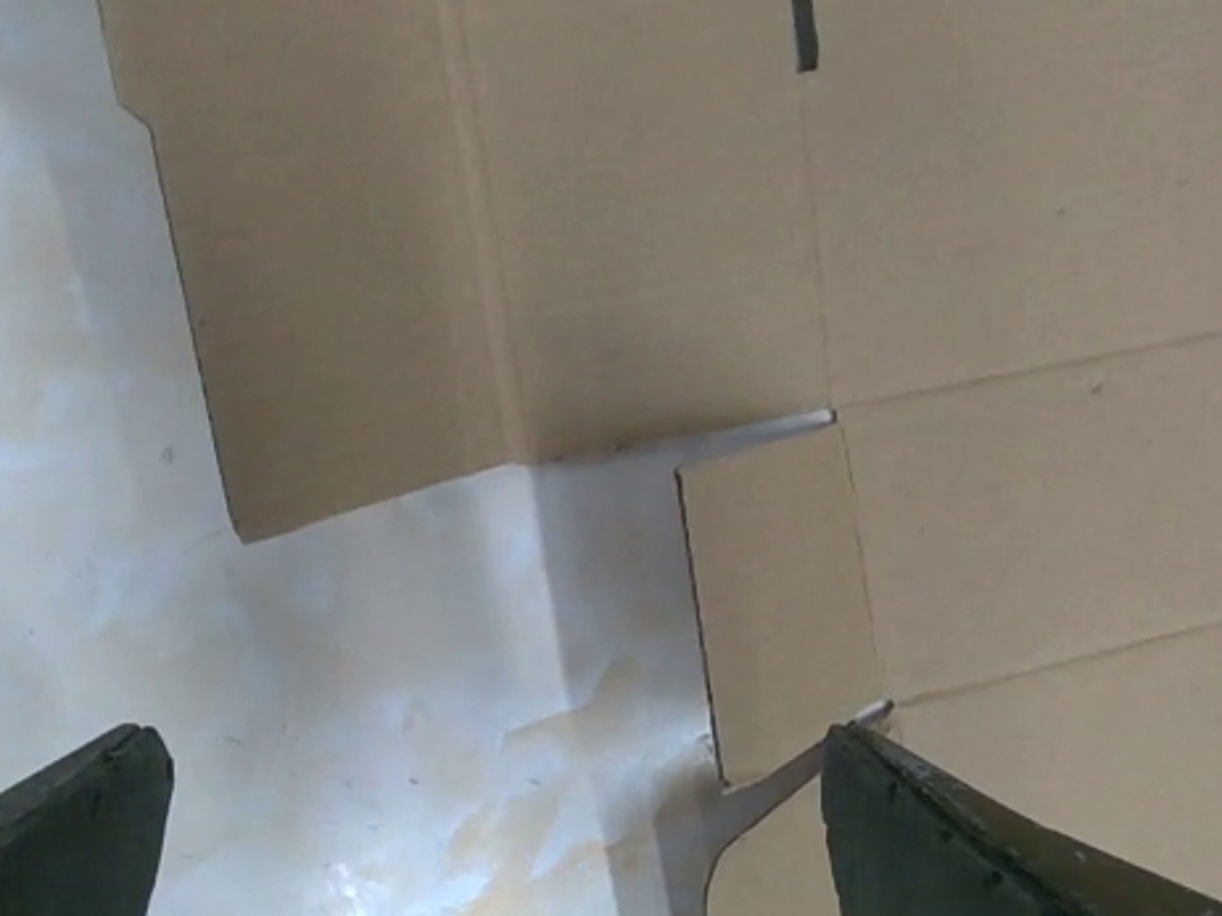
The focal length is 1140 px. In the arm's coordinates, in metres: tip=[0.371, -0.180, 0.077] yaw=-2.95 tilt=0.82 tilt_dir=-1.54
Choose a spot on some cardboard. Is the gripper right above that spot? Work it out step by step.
Cardboard: pixel (1144, 228)
Spot straight below the gripper: (433, 693)
Offset right in the image ≈ 0.143 m
Offset up in the image ≈ 0.092 m
Image right, in the arm's axes = (cos(yaw), sin(yaw)) = (cos(-2.95), sin(-2.95)) = (-0.982, -0.190)
Image up, in the arm's axes = (-sin(yaw), cos(yaw)) = (0.190, -0.982)
Move = offset right × image right + offset up × image up = 0.143 × (-0.982, -0.190) + 0.092 × (0.190, -0.982) = (-0.123, -0.118) m
New position = tip + move = (0.371, -0.180) + (-0.123, -0.118) = (0.248, -0.298) m
Distance to move = √((-0.123)² + (-0.118)²) = 0.170 m
Lined up (within 0.02 m)? 0.170 ≥ 0.02, so no
